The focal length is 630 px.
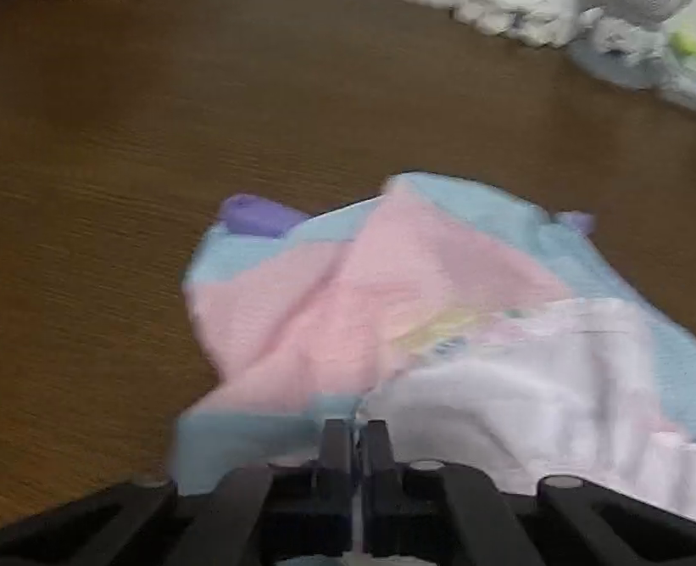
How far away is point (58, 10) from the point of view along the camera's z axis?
431 mm

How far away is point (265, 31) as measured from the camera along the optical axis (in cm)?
43.8

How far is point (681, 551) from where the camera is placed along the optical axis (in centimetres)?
7.4

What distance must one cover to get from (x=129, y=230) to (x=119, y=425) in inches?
3.96

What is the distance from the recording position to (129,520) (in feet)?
0.264

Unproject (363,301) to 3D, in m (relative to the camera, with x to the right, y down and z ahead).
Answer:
(0.005, 0.007, 0.223)

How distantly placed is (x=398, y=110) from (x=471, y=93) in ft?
0.226

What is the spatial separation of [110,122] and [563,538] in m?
0.321

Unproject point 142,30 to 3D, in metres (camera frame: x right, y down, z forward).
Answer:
(-0.149, -0.184, 0.416)

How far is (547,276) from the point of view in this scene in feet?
0.792

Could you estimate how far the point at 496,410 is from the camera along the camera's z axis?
0.534 ft

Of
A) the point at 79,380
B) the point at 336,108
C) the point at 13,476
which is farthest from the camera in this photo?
the point at 336,108

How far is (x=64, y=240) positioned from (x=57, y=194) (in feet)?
0.114

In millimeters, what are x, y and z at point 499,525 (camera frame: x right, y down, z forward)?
(21, 34, 82)

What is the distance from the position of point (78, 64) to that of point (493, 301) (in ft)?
1.015

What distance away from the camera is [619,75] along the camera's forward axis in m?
0.486

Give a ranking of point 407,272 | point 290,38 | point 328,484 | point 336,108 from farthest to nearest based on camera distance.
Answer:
point 290,38 > point 336,108 > point 407,272 > point 328,484

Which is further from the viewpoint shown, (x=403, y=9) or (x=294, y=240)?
(x=403, y=9)

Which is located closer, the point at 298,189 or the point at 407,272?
the point at 407,272

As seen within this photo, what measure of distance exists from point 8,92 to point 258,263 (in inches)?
9.12

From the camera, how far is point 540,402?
0.164m

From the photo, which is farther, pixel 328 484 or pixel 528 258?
pixel 528 258

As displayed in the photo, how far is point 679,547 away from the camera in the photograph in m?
0.074
